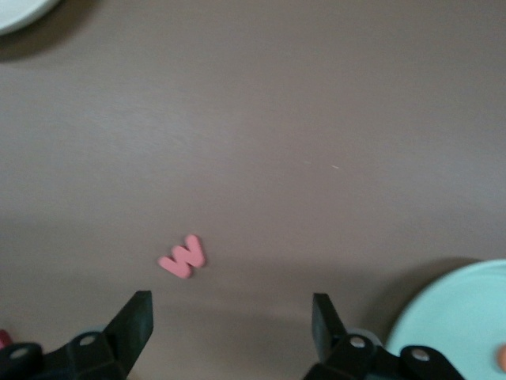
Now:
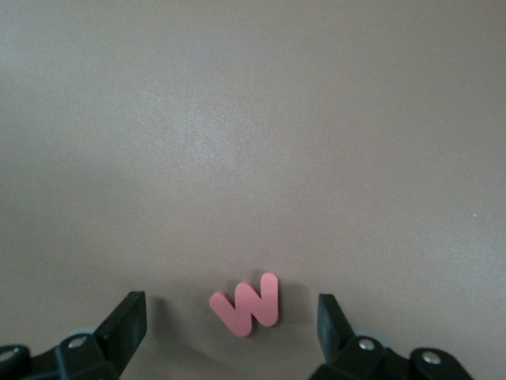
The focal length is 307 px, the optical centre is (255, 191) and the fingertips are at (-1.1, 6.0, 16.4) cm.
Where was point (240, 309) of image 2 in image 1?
[179, 262]
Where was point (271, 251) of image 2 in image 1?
[190, 221]
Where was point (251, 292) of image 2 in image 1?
[183, 250]
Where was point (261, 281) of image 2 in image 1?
[187, 241]
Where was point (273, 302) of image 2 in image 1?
[198, 251]
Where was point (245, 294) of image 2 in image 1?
[180, 252]
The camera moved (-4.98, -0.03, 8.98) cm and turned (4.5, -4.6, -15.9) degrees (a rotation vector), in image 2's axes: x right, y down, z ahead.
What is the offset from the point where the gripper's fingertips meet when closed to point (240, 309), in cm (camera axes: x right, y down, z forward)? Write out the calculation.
In image 1: (179, 262)
Lens distortion: small
Without the rotation = (179, 262) rotated by (-4.5, 4.6, 15.9) degrees = (184, 266)
Shift in x = 184 − 240 = -56 px
Pixels from centre = 184 − 255 = -71 px
Depth = (focal length × move right − pixels from centre × move ahead) ÷ shift = (307 × (-4.98) − (-71) × 8.98) ÷ (-56) = (-1528.86 − (-637.58)) ÷ (-56) = -891.28 ÷ (-56) = 15.9 cm
Right of the camera = (x − centre x) × depth ÷ focal length = (240 − 255) × 15.9 ÷ 307 = -0.8 cm
Down from the camera = (y − centre y) × depth ÷ focal length = (309 − 191) × 15.9 ÷ 307 = 6.1 cm
From the fingertips = (right, down, depth) − fingertips = (-0.8, 6.1, 15.9) − (-1.1, 6.0, 16.4) = (0.3, 0.1, -0.5) cm
If I closed now, would that point be between the fingertips? yes
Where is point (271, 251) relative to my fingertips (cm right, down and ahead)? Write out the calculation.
In image 1: (190, 221)
Lens distortion: small
Without the rotation = (190, 221) rotated by (-4.5, 4.6, 15.9) degrees = (206, 229)
Shift in x = 206 − 271 = -65 px
Pixels from centre = 206 − 255 = -49 px
Depth = (focal length × move right − pixels from centre × move ahead) ÷ shift = (307 × (-4.98) − (-49) × 8.98) ÷ (-65) = (-1528.86 − (-440.02)) ÷ (-65) = -1088.84 ÷ (-65) = 16.8 cm
Right of the camera = (x − centre x) × depth ÷ focal length = (271 − 255) × 16.8 ÷ 307 = 0.9 cm
Down from the camera = (y − centre y) × depth ÷ focal length = (251 − 191) × 16.8 ÷ 307 = 3.3 cm
From the fingertips = (right, down, depth) − fingertips = (0.9, 3.3, 16.8) − (-1.1, 6.0, 16.4) = (2.0, -2.7, 0.4) cm
If I closed now, would that point be between the fingertips? no
